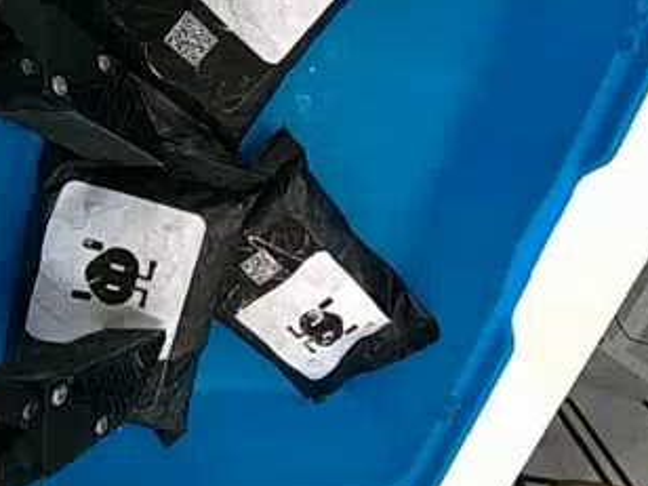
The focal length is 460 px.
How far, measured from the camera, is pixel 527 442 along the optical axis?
405 millimetres

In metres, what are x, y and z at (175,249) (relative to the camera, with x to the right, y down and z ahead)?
(-0.052, 0.002, 0.160)

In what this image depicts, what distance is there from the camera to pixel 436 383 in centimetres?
23.6

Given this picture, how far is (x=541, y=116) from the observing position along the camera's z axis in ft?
0.640

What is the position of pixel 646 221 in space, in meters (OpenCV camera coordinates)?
(0.230, -0.015, 0.325)

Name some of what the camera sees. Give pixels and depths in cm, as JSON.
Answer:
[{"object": "packet", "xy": [118, 270], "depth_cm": 15.9}]

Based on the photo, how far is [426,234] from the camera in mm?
247

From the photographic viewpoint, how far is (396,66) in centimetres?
21.1

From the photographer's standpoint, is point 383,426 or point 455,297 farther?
point 383,426

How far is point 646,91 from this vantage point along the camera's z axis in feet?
0.564

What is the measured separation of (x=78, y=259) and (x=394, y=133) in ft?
0.497

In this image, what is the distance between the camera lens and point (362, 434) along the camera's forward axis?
0.266m

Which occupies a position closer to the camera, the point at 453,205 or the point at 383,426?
the point at 453,205

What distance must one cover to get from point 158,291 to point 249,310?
0.055 meters

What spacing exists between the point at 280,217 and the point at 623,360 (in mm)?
1123

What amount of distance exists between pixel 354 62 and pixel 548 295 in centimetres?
22.3

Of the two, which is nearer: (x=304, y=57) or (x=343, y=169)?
(x=304, y=57)

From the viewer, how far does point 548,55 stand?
7.61 inches
